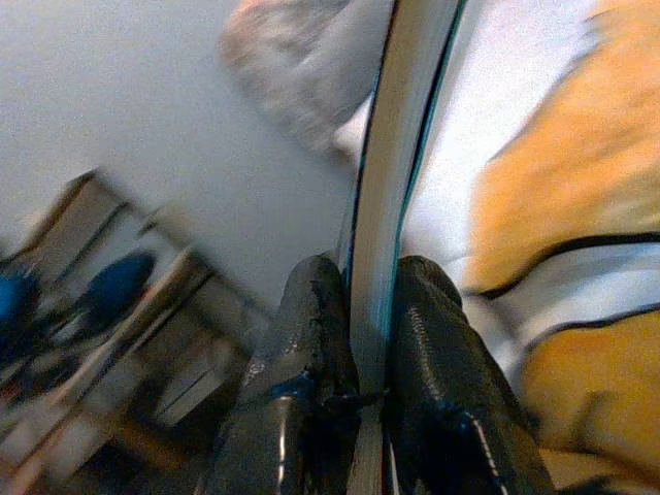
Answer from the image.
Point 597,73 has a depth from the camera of 26.2 cm.
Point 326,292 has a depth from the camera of 7.6 cm.
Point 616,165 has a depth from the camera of 21.6 cm.
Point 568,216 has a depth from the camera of 22.5 cm.
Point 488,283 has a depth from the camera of 24.9 cm.
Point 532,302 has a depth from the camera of 22.5 cm.
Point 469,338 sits 6.6 cm from the camera.
